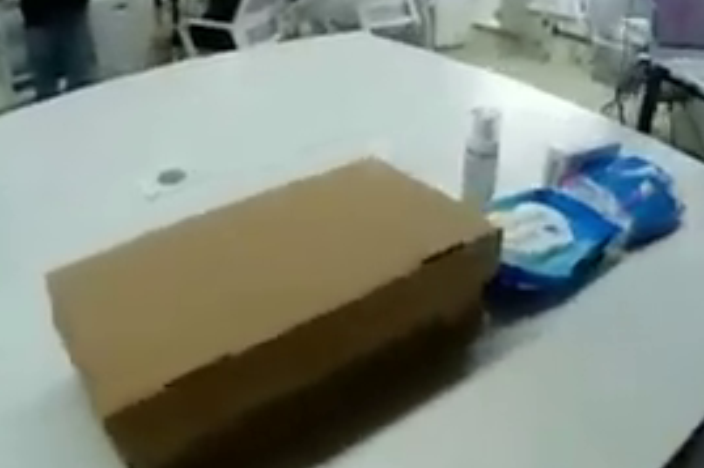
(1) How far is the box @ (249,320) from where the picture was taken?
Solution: 31.9 cm
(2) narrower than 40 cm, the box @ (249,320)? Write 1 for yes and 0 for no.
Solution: 1
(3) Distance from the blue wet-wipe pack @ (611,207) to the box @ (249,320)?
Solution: 41.2 cm
